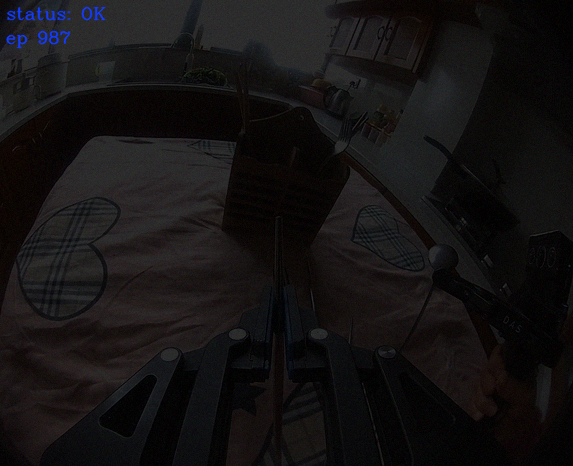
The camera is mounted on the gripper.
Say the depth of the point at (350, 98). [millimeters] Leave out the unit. 1275
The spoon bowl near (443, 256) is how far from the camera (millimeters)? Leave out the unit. 171
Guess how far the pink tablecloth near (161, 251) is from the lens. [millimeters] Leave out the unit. 248
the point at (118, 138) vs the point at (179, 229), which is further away point at (118, 138)
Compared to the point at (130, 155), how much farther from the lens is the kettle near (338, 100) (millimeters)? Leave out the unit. 904
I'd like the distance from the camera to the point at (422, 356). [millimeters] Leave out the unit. 236
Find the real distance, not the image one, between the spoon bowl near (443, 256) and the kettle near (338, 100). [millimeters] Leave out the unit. 1492
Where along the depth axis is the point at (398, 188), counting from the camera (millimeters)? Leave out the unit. 582
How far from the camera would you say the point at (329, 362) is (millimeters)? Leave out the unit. 66
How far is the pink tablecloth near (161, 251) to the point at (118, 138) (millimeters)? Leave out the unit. 414
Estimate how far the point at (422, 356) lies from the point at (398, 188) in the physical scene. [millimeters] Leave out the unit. 493
